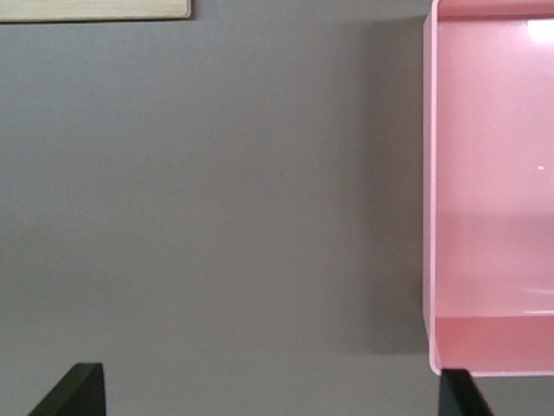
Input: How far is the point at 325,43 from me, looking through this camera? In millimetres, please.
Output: 524 mm
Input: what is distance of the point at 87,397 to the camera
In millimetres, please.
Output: 145 mm
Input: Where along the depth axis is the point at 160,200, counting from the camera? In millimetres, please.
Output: 574 mm
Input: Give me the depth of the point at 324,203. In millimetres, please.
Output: 559 mm
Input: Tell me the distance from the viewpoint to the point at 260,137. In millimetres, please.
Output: 550 mm
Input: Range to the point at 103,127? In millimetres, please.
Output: 563 mm
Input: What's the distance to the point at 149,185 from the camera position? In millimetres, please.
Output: 572 mm
